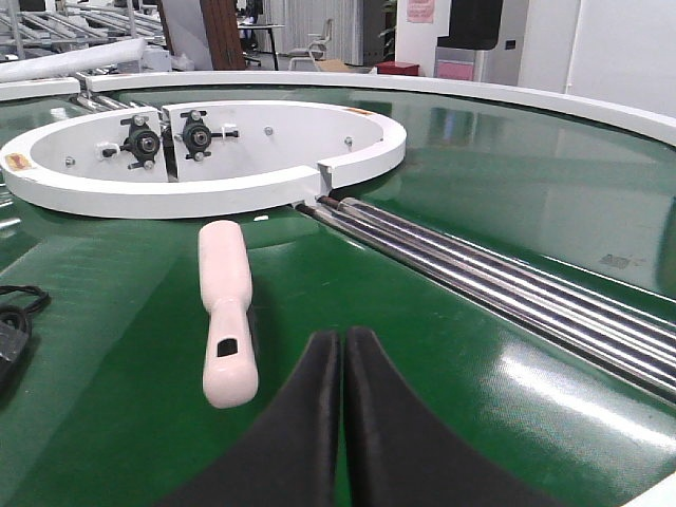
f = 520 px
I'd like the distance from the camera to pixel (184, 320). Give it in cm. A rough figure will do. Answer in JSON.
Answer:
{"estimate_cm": 44}
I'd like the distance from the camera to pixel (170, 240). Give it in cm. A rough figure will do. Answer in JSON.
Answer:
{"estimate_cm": 58}
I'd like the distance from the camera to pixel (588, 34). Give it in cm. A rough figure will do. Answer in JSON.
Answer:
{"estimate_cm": 311}
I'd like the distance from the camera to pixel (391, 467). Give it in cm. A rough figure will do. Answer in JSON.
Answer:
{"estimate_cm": 7}
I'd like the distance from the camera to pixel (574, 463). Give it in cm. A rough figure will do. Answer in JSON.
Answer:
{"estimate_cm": 30}
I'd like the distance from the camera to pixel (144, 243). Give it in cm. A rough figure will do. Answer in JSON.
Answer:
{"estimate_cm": 57}
